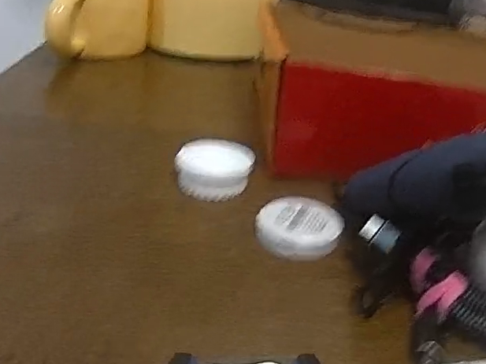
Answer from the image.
The width of the small white cap at (212,169) is 0.04 metres.
A straight line from the small white cap at (212,169) to the red cardboard box at (352,94) would be 0.09 metres long.
